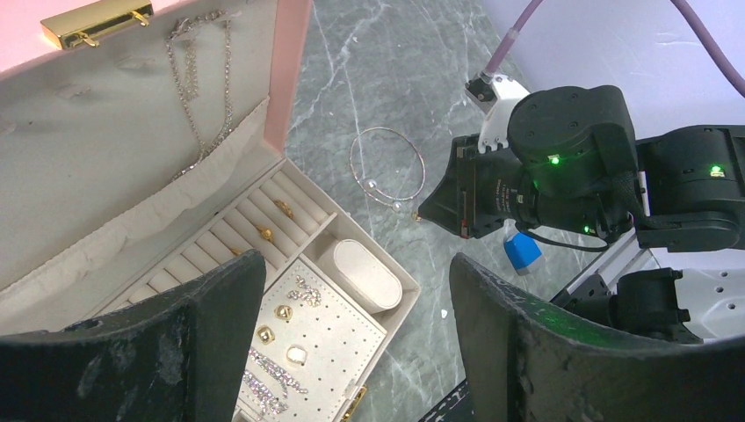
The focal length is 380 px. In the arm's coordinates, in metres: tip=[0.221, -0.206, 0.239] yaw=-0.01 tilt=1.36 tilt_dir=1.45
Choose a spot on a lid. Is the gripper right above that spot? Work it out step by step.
Lid: pixel (206, 105)
Spot straight below the gripper: (241, 331)
Error right in the image ≈ -0.067 m
Error up in the image ≈ 0.103 m
Image right, in the arm's axes = (cos(yaw), sin(yaw)) = (cos(-0.01), sin(-0.01)) = (1.000, -0.010)
Image up, in the arm's axes = (-sin(yaw), cos(yaw)) = (0.010, 1.000)
Move = error right * image right + error up * image up = -0.067 * (1.000, -0.010) + 0.103 * (0.010, 1.000) = (-0.066, 0.104) m
Goal = tip + move = (0.221, -0.206) + (-0.066, 0.104) = (0.155, -0.102) m
Distance to move = sqrt((-0.066)^2 + 0.104^2) = 0.123 m
Lined up (within 0.02 m)? 0.123 >= 0.02, so no
